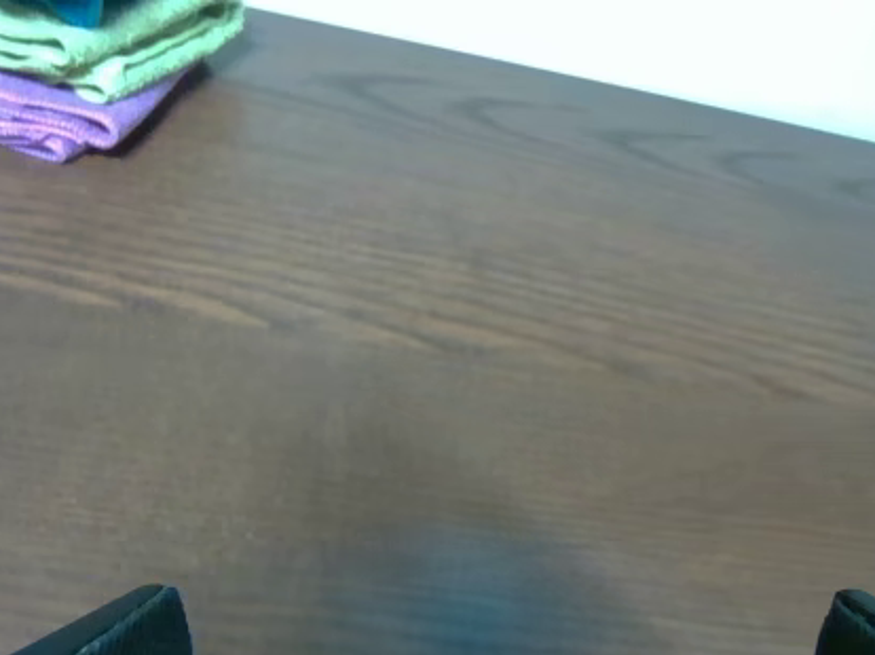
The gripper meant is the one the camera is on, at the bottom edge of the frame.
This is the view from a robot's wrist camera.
Operator: Which way must you shift to be aligned with the lime-green cloth located at <108, 60>: left or right? Reply in plain English.
Robot: Horizontally, the lime-green cloth located at <108, 60> is offset from the gripper to the left.
Operator: find the forward offset of the lime-green cloth located at <108, 60> from the fingertips along the gripper's axis
Reply in plain English.
Robot: In the pointing direction, the distance still to close between the jaws and the lime-green cloth located at <108, 60> is 32.2 cm.
